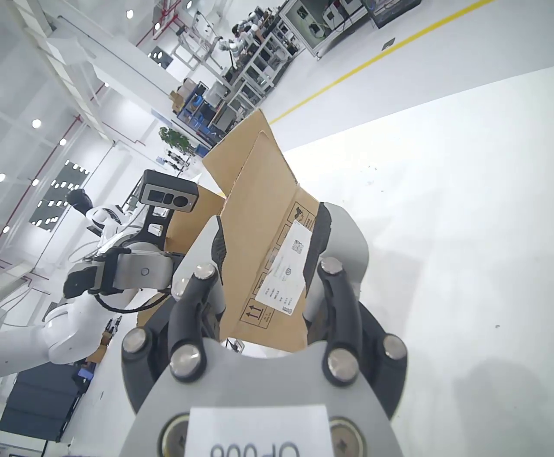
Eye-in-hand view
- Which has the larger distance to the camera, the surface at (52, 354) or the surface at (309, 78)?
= surface at (309, 78)
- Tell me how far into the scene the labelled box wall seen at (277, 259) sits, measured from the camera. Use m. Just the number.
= 0.28
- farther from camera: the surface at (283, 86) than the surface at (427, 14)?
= Yes
